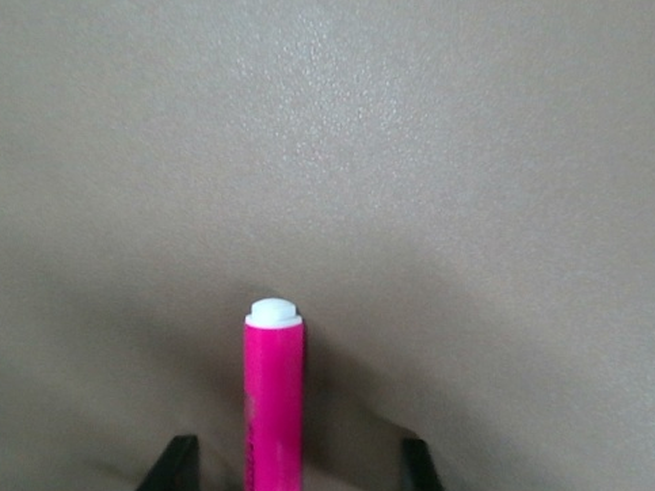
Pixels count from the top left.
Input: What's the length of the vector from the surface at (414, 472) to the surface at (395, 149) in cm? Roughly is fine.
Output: 9 cm
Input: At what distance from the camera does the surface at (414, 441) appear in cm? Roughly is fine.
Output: 15 cm
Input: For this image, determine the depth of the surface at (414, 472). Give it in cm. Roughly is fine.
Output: 13 cm
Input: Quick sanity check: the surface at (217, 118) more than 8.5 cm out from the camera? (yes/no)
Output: yes
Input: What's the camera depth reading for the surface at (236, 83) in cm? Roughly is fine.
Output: 15 cm
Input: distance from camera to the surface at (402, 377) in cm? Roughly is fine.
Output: 15 cm
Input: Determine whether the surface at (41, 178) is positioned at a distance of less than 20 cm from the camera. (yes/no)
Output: yes
